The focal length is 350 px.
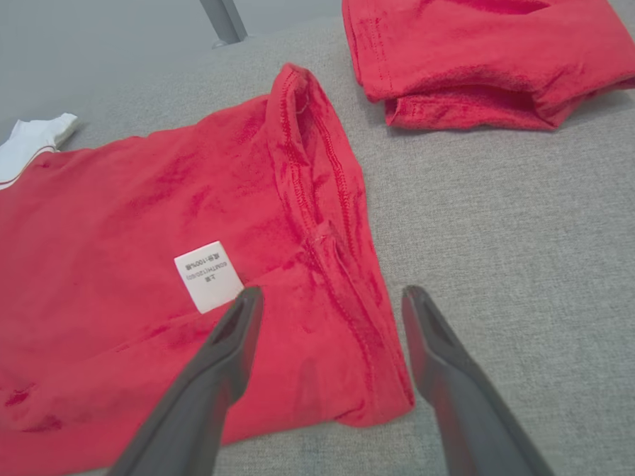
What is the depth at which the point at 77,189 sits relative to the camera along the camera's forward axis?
275 millimetres

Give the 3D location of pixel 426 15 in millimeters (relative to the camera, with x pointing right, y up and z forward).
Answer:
(69, 142, 229)

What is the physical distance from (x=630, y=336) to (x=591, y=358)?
0.020 m

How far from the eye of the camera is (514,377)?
0.144 metres

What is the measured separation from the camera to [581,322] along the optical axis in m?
0.149

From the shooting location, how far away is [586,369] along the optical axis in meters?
0.140

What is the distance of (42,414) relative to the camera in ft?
0.584

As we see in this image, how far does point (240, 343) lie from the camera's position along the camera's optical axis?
0.081 meters

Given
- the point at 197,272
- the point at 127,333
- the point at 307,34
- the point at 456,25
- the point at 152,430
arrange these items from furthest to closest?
the point at 307,34
the point at 456,25
the point at 127,333
the point at 197,272
the point at 152,430

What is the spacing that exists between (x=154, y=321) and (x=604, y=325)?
0.223m

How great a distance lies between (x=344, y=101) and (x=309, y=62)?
2.97 inches

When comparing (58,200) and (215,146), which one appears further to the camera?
(58,200)

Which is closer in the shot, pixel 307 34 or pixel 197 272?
pixel 197 272

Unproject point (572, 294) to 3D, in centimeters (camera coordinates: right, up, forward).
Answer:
(11.8, -2.6, 15.5)

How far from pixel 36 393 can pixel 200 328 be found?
0.330 ft

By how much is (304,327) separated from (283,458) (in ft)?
0.193

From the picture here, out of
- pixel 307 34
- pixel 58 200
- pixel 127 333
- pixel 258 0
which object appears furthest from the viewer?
pixel 258 0

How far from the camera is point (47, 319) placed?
0.700 feet

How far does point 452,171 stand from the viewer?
0.204m

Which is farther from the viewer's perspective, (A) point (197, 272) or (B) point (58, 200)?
(B) point (58, 200)

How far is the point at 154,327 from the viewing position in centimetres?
19.1

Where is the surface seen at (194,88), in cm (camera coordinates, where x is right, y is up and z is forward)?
(-11.4, 13.8, 33.5)

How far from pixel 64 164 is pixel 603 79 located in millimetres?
376
